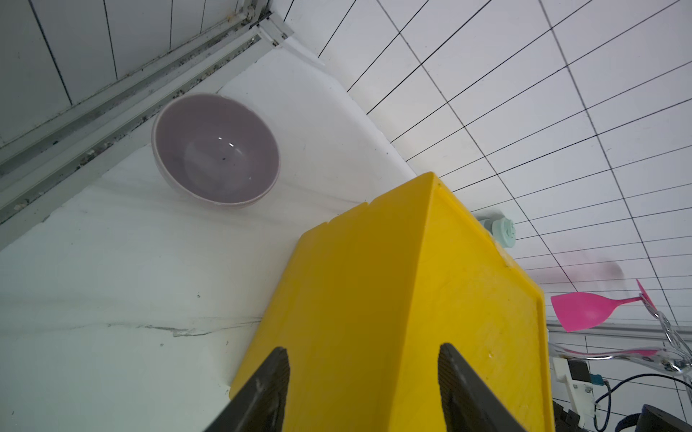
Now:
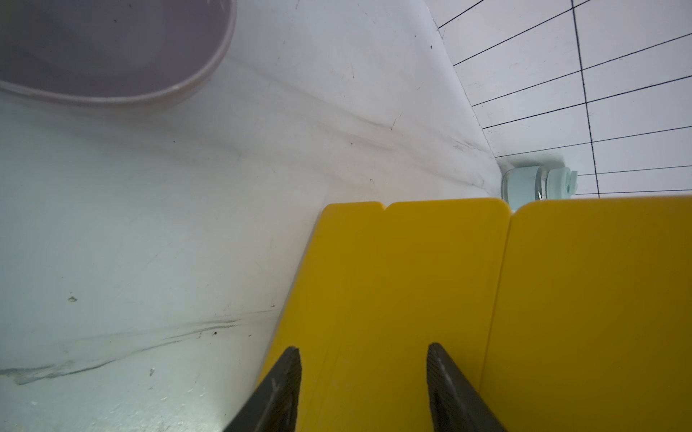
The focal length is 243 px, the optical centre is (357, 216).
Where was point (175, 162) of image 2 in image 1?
[245, 229]
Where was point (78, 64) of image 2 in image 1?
[214, 191]
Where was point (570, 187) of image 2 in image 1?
[509, 232]
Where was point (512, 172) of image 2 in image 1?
hidden
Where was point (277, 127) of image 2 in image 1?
[294, 208]
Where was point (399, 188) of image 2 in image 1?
hidden
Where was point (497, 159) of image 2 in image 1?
hidden
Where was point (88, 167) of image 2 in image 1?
[211, 233]
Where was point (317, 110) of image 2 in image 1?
[316, 197]
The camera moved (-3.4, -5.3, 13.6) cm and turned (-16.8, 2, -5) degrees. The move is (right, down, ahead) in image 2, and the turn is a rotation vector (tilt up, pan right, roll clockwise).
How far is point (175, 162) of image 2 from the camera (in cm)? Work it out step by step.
In image 1: (245, 229)
Lens distortion: small
With the camera's turn undone = (245, 229) rotated by (16.8, -2, 5) degrees = (233, 145)
Shift in x = 233 - 175 = 58 px
Pixels from centre = 233 - 357 = -124 px
Depth = (focal length × move right - pixels from centre × move ahead) / shift = (243 × (-3.4) - (-124) × 13.6) / 58 = (-826.2 - (-1686.4)) / 58 = 860.2 / 58 = 14.8 cm
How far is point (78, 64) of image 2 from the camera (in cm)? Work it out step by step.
In image 1: (214, 191)
Lens distortion: small, but non-square pixels can throw off triangulation
Estimated depth ≈ 11.8 cm
